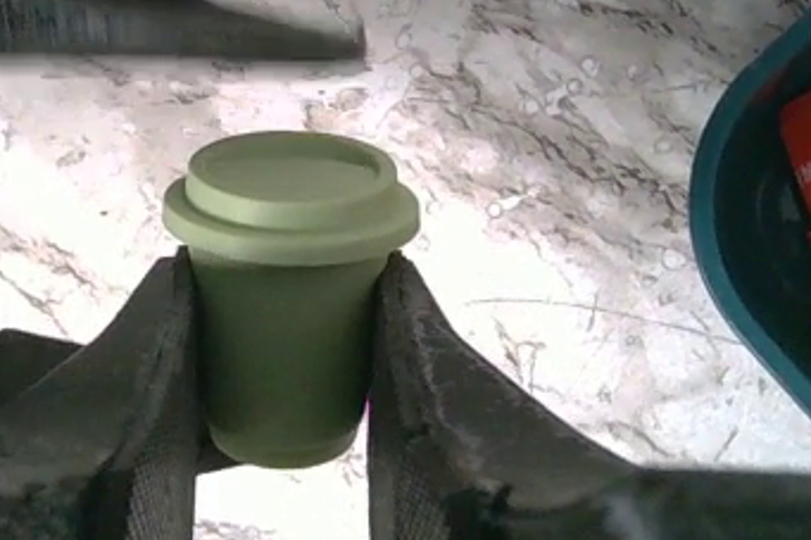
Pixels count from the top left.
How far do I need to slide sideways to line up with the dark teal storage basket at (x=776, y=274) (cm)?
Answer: Right: 14.0 centimetres.
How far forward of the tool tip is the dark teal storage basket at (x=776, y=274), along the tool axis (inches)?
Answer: Around 2.6 inches.
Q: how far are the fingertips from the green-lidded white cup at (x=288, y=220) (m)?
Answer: Around 0.030 metres.
